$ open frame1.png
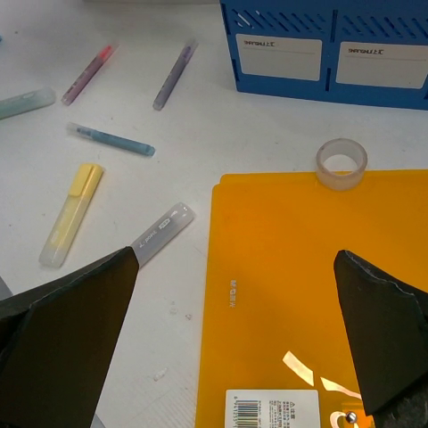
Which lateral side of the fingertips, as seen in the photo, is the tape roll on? right
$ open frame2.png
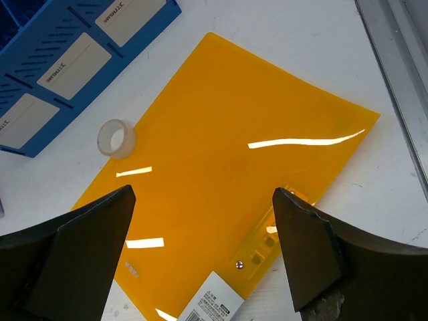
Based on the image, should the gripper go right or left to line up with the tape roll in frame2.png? left
